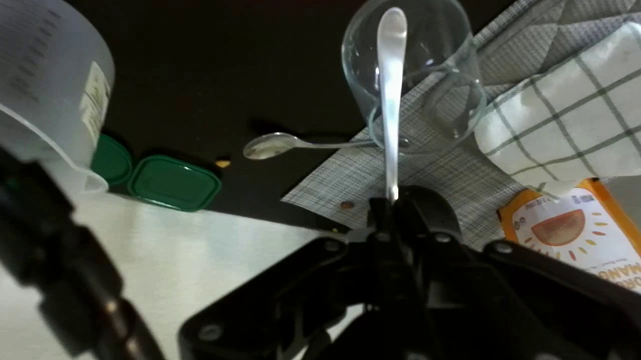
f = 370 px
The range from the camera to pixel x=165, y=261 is 44.1 centimetres.
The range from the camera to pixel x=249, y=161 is 40.9 centimetres.
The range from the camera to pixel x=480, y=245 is 59.8 centimetres.
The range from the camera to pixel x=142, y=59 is 30.2 centimetres.
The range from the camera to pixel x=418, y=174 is 44.3 centimetres.
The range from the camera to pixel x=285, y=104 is 34.8 centimetres.
